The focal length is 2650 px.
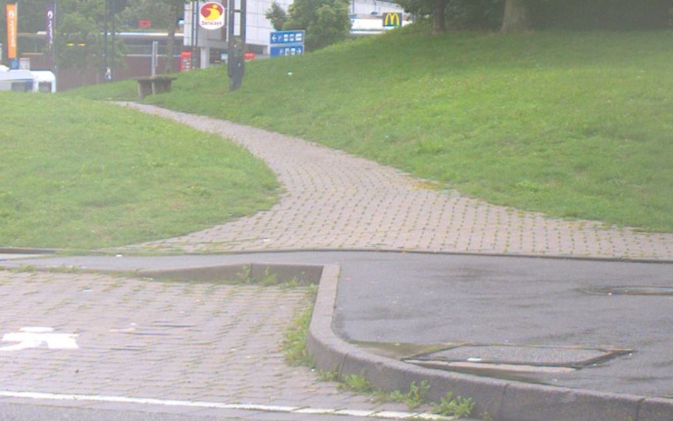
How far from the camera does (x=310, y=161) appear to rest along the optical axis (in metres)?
30.3

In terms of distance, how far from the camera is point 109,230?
76.6 feet

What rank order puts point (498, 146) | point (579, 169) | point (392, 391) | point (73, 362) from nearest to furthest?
1. point (392, 391)
2. point (73, 362)
3. point (579, 169)
4. point (498, 146)

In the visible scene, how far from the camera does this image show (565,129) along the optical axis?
98.7ft

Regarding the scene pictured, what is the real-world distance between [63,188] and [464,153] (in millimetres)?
5803

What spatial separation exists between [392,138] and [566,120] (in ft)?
12.7

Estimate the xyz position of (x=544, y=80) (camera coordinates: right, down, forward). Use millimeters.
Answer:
(2772, -1728, 35661)

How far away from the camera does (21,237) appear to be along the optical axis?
23095mm

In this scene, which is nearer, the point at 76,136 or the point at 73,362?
the point at 73,362

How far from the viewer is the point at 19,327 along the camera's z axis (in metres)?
16.7

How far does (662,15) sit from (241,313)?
108 ft

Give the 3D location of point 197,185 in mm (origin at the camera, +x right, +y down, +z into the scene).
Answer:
(-1331, -233, 25448)

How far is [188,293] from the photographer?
736 inches

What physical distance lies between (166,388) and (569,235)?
8.82 metres

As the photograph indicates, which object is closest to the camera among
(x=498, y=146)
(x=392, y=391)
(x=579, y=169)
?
(x=392, y=391)

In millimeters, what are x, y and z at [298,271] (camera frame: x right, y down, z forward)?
(-273, 436, 19026)

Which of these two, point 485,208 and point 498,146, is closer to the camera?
point 485,208

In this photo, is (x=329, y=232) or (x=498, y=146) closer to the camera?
(x=329, y=232)

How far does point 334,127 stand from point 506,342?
22.3 metres

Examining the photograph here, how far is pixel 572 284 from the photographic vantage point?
58.3ft

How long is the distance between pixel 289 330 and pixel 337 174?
40.5 feet

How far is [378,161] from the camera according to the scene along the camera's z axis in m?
30.4

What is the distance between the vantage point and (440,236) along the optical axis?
2203 centimetres
